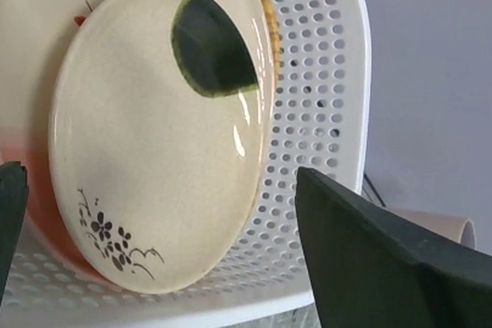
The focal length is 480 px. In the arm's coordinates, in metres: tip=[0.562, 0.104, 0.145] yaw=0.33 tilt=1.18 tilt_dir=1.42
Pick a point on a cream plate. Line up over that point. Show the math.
Cream plate: at (158, 131)
Spot straight below the gripper: (42, 169)
Offset right in the image ≈ 0.070 m
Offset up in the image ≈ 0.018 m
Image right, in the arm's axes = (cos(yaw), sin(yaw)) = (cos(0.33), sin(0.33)) = (0.946, 0.324)
Image up, in the arm's axes = (-sin(yaw), cos(yaw)) = (-0.324, 0.946)
Move = offset right × image right + offset up × image up = 0.070 × (0.946, 0.324) + 0.018 × (-0.324, 0.946) = (0.060, 0.040) m
Goal = tip + move = (0.562, 0.104) + (0.060, 0.040) = (0.622, 0.144) m
Distance to move = √(0.060² + 0.040²) = 0.072 m
Lined up to begin with (within 0.02 m)? 0.072 ≥ 0.02, so no
